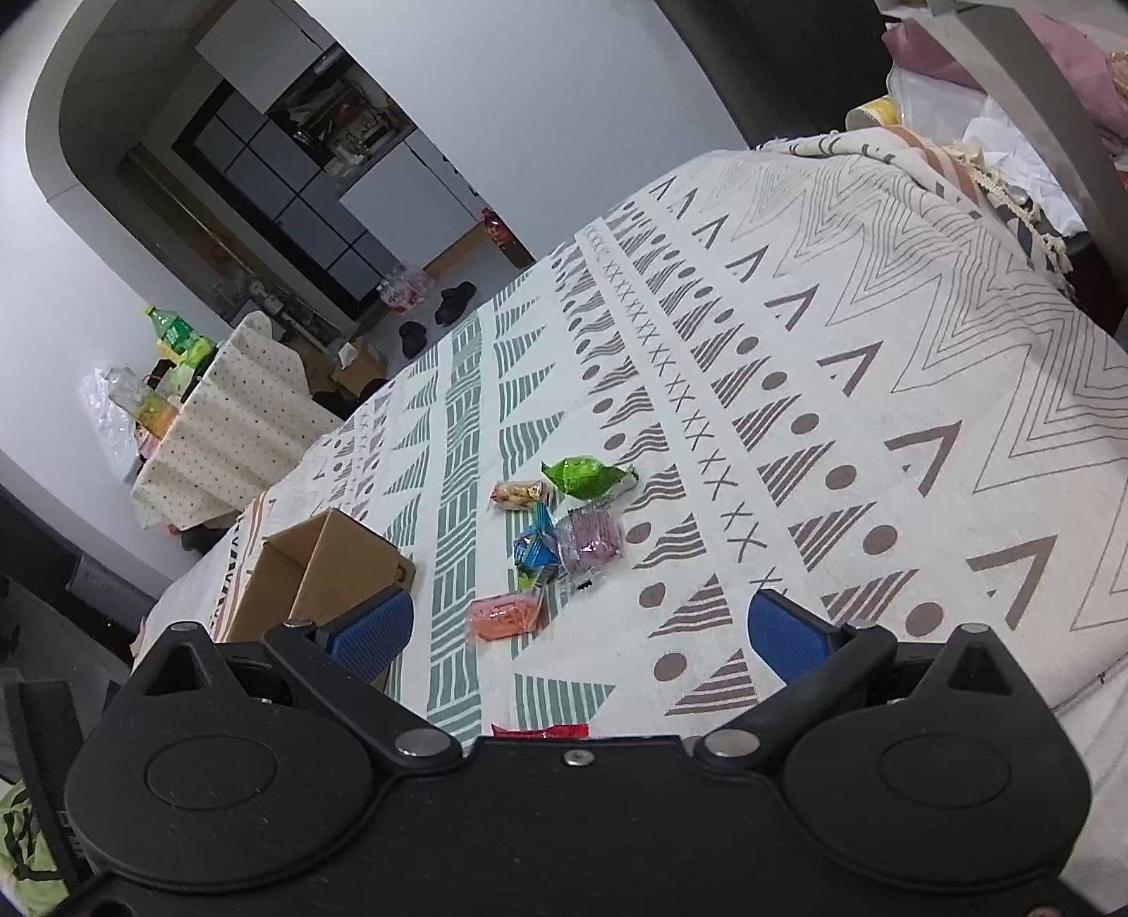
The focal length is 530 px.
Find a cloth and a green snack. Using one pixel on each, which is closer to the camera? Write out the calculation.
Cloth: at (248, 422), depth ≈ 98.0 cm
Green snack: at (577, 475), depth ≈ 34.2 cm
Compare the depths: 34.2 < 98.0
Closer: green snack
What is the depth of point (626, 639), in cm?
28.0
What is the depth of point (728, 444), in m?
0.318
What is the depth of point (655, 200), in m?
0.584
